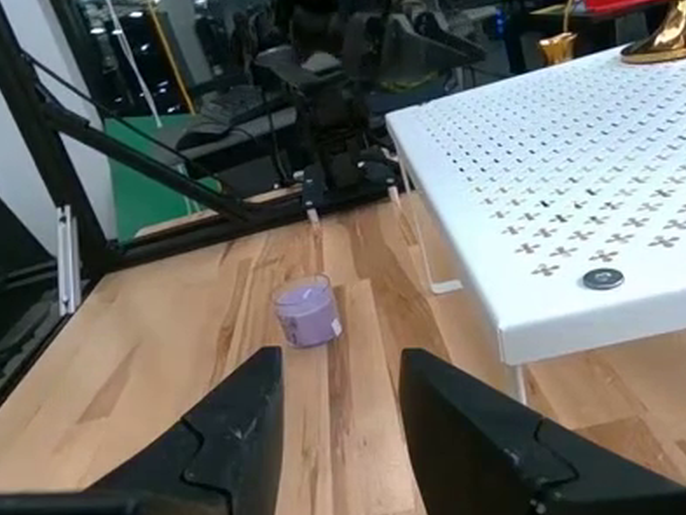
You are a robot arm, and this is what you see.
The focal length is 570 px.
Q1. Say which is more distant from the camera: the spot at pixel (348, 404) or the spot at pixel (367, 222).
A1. I'd go with the spot at pixel (367, 222).

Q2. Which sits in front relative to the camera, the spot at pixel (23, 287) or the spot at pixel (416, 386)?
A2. It looks like the spot at pixel (416, 386) is nearer.

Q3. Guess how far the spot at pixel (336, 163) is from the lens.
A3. About 747 mm from the camera.

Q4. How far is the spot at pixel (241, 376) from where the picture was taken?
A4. The depth is 89 mm.

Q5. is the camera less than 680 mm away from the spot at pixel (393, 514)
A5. yes

